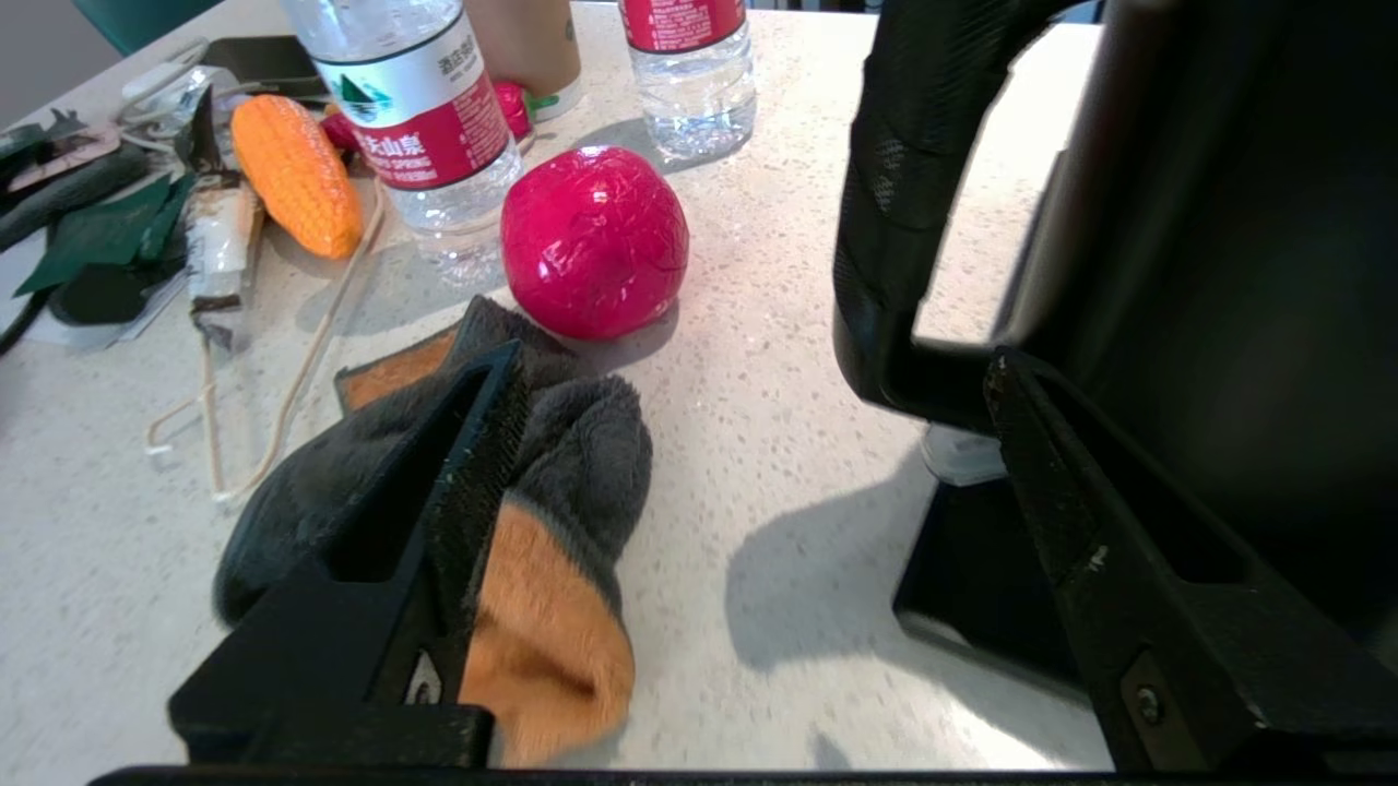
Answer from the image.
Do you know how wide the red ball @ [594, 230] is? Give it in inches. About 2.9 in.
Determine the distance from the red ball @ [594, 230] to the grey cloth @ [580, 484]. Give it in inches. About 3.8 in.
